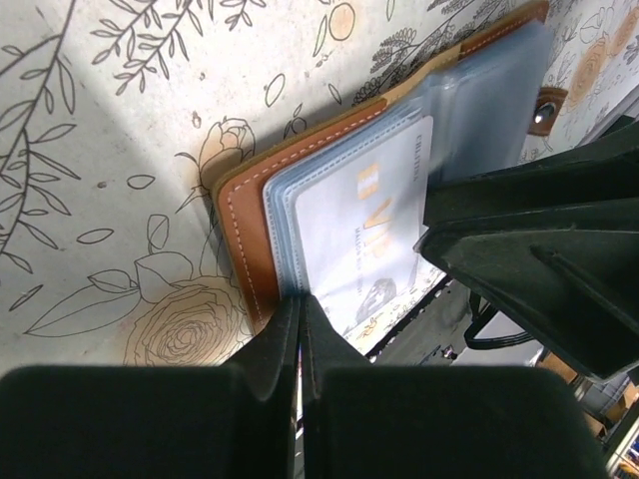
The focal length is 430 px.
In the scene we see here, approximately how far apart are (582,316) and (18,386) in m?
0.167

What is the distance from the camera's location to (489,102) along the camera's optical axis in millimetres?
158

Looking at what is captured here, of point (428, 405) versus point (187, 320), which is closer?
point (428, 405)

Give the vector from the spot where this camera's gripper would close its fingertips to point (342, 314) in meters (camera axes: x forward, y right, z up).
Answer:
(0.019, 0.015, -0.009)

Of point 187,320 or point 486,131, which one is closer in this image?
point 187,320

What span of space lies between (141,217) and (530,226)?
0.376 ft

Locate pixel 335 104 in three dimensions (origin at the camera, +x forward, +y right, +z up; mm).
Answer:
(124, 5, 39)

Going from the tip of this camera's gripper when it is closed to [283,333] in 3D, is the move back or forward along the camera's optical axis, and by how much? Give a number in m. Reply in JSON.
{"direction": "back", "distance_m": 0.047}

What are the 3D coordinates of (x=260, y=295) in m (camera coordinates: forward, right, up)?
(0.133, -0.019, -0.018)

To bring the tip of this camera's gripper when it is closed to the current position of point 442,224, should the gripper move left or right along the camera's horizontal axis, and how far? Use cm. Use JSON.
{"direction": "right", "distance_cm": 4.8}

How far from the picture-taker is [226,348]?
0.145 m

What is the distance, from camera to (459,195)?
0.161 m

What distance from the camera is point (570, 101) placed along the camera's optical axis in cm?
25.5

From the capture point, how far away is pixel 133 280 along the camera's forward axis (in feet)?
0.346

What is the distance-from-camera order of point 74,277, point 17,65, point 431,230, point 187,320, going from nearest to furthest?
point 17,65, point 74,277, point 187,320, point 431,230

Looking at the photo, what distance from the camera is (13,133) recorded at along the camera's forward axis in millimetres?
73

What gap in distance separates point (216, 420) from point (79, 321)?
0.086 meters

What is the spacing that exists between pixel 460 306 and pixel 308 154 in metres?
0.218

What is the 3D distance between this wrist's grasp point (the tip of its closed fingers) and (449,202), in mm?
66

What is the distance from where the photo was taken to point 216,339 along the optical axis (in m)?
0.139

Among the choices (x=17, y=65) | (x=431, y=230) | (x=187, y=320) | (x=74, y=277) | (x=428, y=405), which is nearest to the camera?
(x=428, y=405)

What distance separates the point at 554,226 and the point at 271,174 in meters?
0.089

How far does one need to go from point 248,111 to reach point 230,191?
0.020 metres

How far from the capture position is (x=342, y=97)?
12.5cm

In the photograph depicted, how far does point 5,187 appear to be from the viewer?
0.076 m

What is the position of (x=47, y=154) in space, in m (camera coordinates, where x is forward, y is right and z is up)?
(0.078, -0.051, 0.016)
